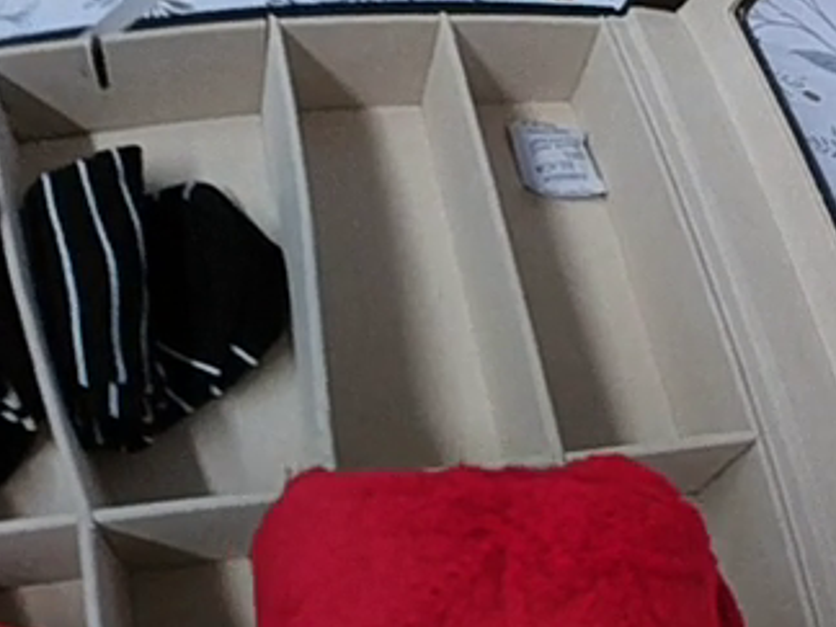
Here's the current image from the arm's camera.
answer left or right: which way must the small white tag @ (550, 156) move to be horizontally centred in the image?
Left.
Does the width of the small white tag exceed 4cm?
No.
